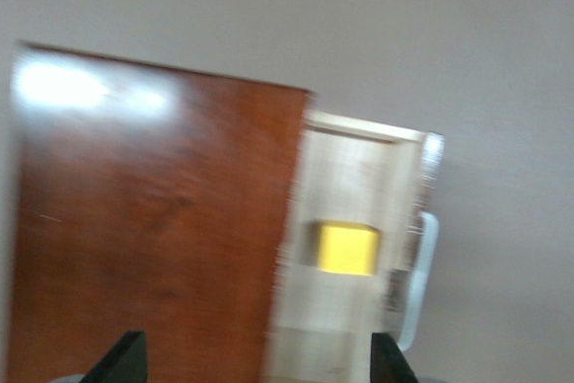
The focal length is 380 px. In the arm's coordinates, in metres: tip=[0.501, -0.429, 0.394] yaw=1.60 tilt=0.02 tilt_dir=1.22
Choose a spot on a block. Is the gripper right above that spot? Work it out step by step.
Block: pixel (346, 247)
Where the gripper would land: (266, 255)
Error right in the picture ≈ 0.084 m
Error up in the picture ≈ -0.005 m (measured parallel to the ground, though from here the point appears above the landing spot)
Picture right, in the arm's axes = (cos(yaw), sin(yaw)) = (cos(1.60), sin(1.60)) = (-0.029, 1.000)
Picture up, in the arm's axes = (-sin(yaw), cos(yaw)) = (-1.000, -0.029)
Move = error right * picture right + error up * picture up = 0.084 * (-0.029, 1.000) + (-0.005) * (-1.000, -0.029) = (0.003, 0.084) m
Goal = tip + move = (0.501, -0.429) + (0.003, 0.084) = (0.504, -0.345) m
Distance to move = sqrt(0.003^2 + 0.084^2) = 0.084 m
Lined up (within 0.02 m)? 0.084 >= 0.02, so no
